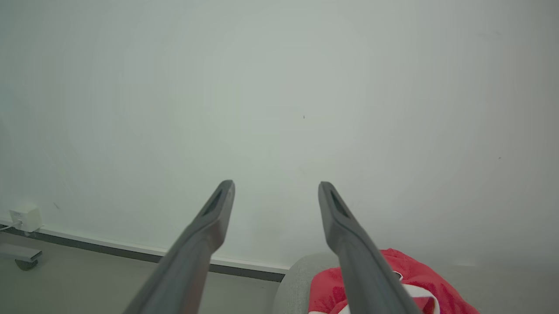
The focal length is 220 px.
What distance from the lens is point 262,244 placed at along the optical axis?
2.407 ft

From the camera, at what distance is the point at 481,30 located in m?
0.454

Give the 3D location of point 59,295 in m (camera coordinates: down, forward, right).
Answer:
(0.390, 0.635, -0.703)

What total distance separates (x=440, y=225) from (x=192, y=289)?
0.792 m

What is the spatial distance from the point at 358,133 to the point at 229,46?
1.318 ft

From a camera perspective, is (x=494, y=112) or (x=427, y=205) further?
(x=427, y=205)

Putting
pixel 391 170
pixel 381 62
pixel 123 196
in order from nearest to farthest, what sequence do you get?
pixel 381 62 → pixel 391 170 → pixel 123 196

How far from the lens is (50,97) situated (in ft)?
2.030

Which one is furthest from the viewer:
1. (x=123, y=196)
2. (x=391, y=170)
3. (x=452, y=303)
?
(x=123, y=196)

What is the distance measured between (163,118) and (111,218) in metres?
0.450

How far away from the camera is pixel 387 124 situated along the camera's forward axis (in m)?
0.553

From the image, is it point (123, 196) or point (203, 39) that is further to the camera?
point (123, 196)

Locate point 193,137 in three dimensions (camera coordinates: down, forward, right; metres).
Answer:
(-0.110, 0.620, -0.249)

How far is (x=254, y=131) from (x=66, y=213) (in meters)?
0.799

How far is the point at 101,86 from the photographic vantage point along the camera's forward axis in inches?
23.35

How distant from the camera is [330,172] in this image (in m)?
0.618

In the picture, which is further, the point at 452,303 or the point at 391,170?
the point at 391,170

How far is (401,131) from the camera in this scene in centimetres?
55.5

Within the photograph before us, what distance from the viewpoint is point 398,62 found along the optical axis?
500 mm

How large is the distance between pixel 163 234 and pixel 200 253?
81.3 centimetres

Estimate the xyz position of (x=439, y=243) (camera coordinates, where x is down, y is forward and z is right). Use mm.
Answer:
(221, 661, 518)

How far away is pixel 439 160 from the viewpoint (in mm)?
569

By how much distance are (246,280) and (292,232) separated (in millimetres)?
271
